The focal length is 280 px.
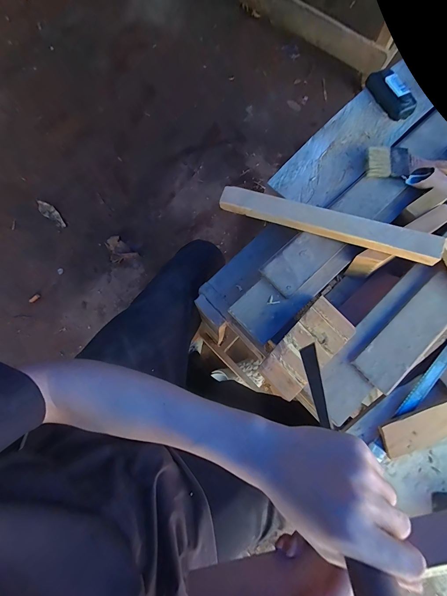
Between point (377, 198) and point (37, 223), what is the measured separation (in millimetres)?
1328

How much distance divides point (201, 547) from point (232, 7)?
82.91 inches

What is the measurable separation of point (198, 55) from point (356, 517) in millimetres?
1796

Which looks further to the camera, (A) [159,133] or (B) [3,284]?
(A) [159,133]

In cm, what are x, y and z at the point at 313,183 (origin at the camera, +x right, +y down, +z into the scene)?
(16.2, -20.4, 50.2)

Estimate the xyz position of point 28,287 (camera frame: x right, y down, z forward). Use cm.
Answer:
(-81.3, -4.5, 117.2)

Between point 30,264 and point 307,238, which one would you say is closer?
point 307,238

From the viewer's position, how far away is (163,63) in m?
1.359

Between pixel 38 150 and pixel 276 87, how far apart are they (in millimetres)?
1157

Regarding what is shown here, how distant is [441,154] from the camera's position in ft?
1.664

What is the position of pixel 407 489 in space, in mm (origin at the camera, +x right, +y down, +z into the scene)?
(277, 288, 423)

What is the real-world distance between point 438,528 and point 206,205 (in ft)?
3.920

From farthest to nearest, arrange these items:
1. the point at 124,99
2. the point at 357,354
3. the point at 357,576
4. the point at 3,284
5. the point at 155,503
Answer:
the point at 124,99 > the point at 3,284 > the point at 357,354 > the point at 155,503 > the point at 357,576

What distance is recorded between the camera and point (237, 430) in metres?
0.273

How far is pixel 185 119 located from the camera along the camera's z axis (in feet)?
4.455

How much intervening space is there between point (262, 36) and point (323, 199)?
1467 millimetres

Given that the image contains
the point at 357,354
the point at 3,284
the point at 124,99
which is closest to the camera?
the point at 357,354

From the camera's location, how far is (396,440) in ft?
1.379

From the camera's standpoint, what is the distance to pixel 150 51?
138.1 cm

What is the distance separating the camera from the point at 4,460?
0.927 feet

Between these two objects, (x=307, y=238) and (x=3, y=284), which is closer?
(x=307, y=238)

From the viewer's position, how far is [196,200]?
125.1cm

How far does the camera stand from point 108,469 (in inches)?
14.31
